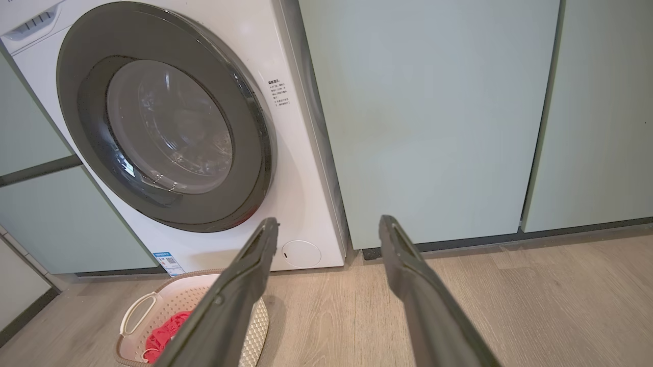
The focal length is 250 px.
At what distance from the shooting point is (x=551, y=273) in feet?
1.89

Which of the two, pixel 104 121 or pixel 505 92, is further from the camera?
pixel 104 121

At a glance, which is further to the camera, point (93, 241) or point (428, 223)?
point (93, 241)

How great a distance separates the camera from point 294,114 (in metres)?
0.49

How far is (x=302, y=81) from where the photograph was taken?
0.46 metres

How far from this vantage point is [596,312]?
475 millimetres

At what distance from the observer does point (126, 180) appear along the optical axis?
60.8cm

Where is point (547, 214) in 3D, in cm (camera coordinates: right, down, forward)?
(51.6, 7.2, 56.7)

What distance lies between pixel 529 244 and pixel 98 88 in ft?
3.60

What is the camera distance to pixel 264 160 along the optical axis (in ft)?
1.64

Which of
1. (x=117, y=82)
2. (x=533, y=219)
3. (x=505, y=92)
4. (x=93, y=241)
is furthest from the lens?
(x=93, y=241)

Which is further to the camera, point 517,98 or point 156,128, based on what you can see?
point 156,128

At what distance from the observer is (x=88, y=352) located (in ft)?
2.19

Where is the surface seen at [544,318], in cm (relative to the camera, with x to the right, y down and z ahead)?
(44.7, 27.5, 49.2)

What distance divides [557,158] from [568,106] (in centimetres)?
10.8

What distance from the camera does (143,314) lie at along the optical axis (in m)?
0.56

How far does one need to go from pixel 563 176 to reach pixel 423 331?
66.3 cm

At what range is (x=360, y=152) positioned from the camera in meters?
0.52

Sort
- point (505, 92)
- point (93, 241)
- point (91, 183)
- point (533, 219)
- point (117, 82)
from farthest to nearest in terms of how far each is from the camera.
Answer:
point (93, 241), point (91, 183), point (533, 219), point (117, 82), point (505, 92)

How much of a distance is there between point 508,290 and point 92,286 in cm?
139.2

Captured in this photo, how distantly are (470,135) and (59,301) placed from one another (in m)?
1.48

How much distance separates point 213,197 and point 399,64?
0.49m

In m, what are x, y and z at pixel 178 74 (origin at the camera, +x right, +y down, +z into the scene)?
(-0.291, -0.217, 0.486)
